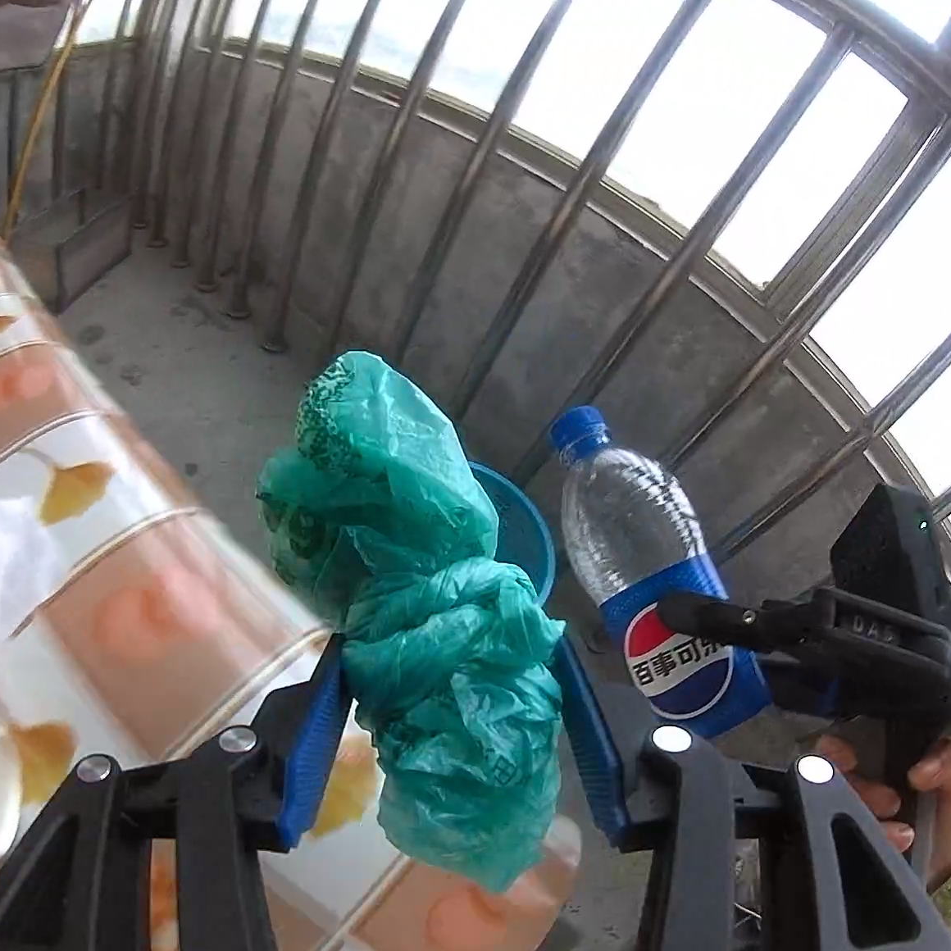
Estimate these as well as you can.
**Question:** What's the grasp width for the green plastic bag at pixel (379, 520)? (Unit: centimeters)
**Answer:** About 4.4 cm.

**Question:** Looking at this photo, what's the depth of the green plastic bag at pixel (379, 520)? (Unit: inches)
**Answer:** About 4.2 in.

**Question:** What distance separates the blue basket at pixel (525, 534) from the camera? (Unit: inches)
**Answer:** About 28.4 in.

